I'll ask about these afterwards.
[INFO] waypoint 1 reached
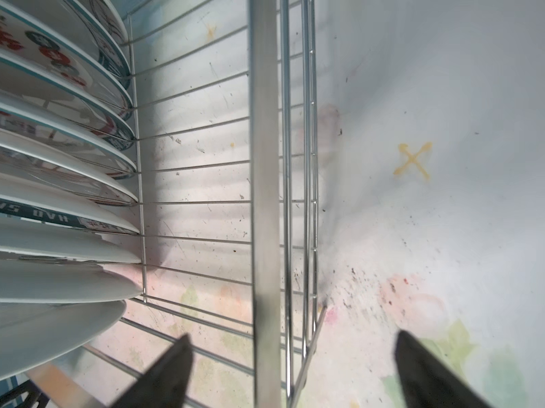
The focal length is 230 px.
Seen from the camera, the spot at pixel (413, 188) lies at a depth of 142 millimetres.
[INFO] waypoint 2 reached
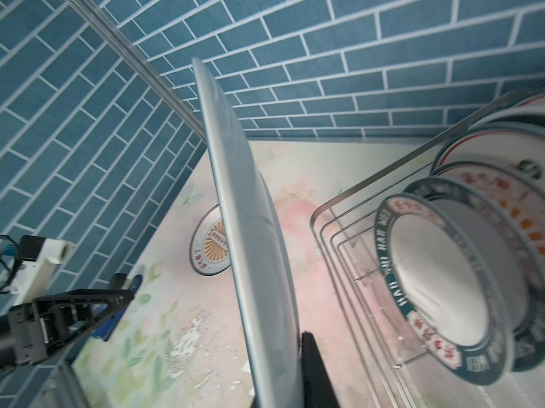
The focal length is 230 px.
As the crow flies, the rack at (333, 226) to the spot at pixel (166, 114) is 637 millimetres.
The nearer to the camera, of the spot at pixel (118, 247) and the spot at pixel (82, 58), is the spot at pixel (82, 58).
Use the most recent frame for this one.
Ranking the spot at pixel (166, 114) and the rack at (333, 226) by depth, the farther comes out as the spot at pixel (166, 114).
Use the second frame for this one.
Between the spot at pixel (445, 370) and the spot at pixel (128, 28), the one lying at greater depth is the spot at pixel (128, 28).
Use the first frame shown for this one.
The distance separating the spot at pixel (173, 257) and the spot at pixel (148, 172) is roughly 102 millimetres.
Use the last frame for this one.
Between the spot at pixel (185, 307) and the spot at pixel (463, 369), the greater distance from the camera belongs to the spot at pixel (185, 307).
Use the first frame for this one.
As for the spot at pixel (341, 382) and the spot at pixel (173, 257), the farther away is the spot at pixel (173, 257).
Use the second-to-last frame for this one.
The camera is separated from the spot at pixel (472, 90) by 125 millimetres.
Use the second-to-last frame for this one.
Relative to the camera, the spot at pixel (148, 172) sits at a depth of 291 millimetres.
